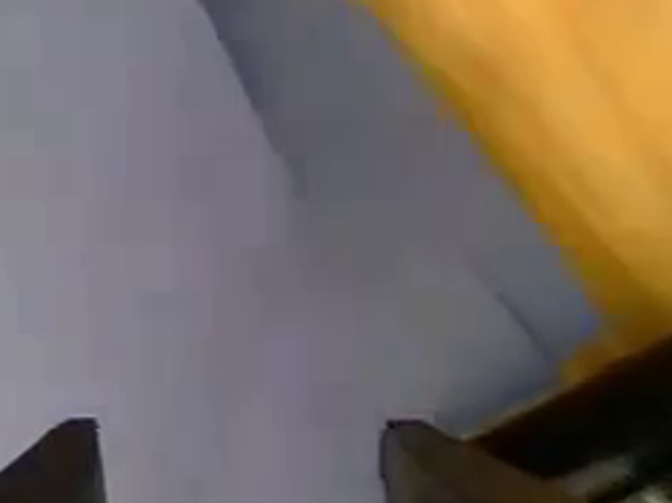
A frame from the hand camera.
Q: Estimate depth: the point at (127,27). I need it in cm. Leave out the unit.
A: 16.9
Q: What distance separates the point at (373,410) from the point at (161,398), in cm? Leave out the unit.
A: 4.8
Q: Looking at this photo, what's the depth of the point at (295,110), in cm? Leave out the unit.
A: 17.7
Q: Can you tell how far the point at (561,18) is from the camera, in cm? Leave out the unit.
A: 17.4
Q: Depth reading at the point at (161,398), in cm? Leave out the unit.
A: 20.8
Q: What depth does the camera see the point at (619,127) at, in cm? Leave out the unit.
A: 18.6
Q: The point at (75,87) and the point at (373,410): which of them is farther from the lens?
A: point at (373,410)
